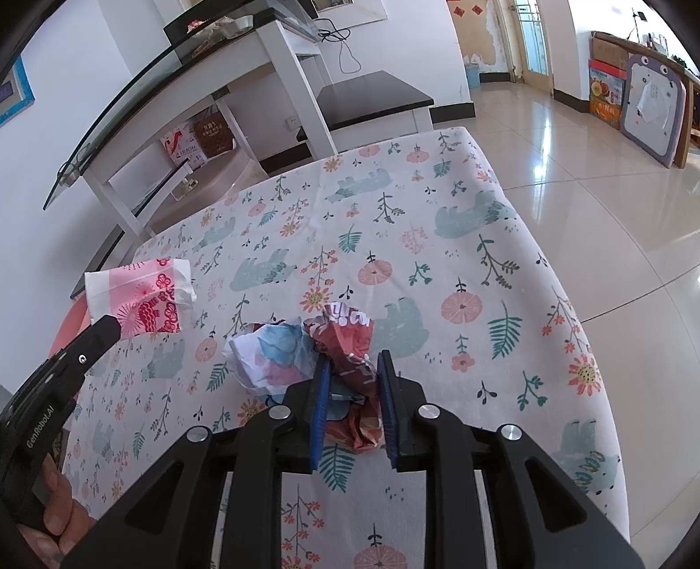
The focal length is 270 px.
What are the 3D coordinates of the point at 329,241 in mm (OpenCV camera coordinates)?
(-16, -34, 215)

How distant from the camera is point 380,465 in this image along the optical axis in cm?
10.3

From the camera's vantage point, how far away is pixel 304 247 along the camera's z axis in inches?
8.68

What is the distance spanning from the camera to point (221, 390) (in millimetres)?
157

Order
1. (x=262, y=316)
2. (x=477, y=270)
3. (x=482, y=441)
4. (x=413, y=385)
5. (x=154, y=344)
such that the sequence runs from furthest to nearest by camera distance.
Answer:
(x=154, y=344) > (x=262, y=316) > (x=477, y=270) > (x=413, y=385) > (x=482, y=441)

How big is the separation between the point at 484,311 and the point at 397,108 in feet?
1.769

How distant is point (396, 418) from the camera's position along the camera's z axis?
0.076 m

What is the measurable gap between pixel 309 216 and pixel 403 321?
0.145 meters

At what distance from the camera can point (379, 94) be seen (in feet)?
2.048

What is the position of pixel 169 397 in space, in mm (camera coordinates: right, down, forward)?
(-141, 87, 166)

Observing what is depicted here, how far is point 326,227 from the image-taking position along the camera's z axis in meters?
0.227

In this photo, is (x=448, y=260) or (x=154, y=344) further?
(x=154, y=344)

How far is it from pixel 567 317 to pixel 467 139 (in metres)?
0.210

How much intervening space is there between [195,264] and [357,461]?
261 millimetres

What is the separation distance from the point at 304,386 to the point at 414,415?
4.2cm

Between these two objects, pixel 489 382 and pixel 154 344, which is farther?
pixel 154 344

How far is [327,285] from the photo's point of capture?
0.612 feet

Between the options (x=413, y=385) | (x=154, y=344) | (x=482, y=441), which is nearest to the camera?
(x=482, y=441)

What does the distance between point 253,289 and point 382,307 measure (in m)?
0.108

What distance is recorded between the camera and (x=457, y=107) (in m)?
1.383

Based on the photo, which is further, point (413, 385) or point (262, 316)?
point (262, 316)

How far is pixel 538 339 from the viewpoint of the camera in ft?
0.358

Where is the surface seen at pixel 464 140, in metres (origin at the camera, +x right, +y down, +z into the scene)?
(0.115, -0.146, 0.233)
